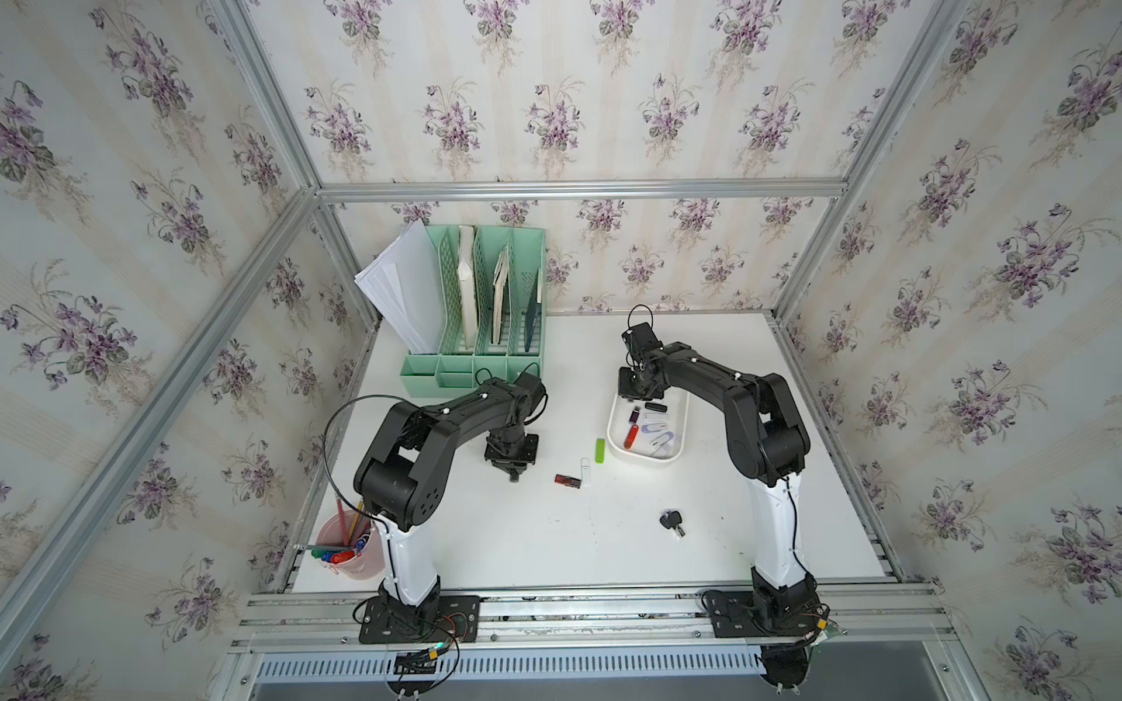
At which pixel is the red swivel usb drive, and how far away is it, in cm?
(572, 482), 90.5 cm
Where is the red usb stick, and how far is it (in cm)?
(629, 441), 96.2 cm
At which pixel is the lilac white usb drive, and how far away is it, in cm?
(668, 437), 97.1 cm
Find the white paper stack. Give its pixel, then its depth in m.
(407, 281), 0.962 m
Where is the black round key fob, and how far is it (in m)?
(671, 520), 0.830 m
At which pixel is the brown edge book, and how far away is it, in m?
(499, 287), 1.000 m
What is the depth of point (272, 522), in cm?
83.7
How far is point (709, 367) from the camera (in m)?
0.686
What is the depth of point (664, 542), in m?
0.842
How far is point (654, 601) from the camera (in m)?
0.777
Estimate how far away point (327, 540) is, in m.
0.752
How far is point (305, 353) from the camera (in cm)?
95.6
